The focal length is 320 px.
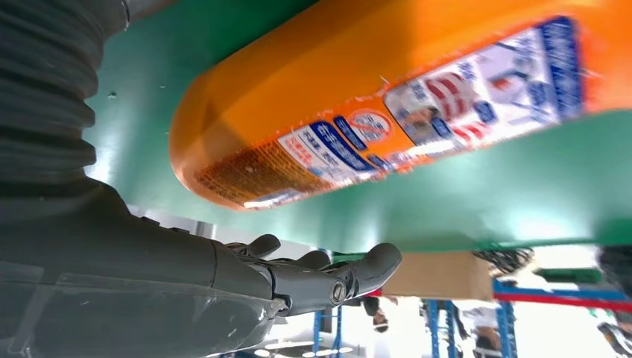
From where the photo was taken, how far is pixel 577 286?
6.412 feet

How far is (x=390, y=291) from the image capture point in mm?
798

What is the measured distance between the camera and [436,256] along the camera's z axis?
762mm

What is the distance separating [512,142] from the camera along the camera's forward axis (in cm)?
25.2

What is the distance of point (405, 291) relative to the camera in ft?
2.547

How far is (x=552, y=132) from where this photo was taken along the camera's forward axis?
235mm

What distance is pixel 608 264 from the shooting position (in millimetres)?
599

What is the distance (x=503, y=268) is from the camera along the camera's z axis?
74.0cm

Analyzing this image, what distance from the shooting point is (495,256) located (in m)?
0.719
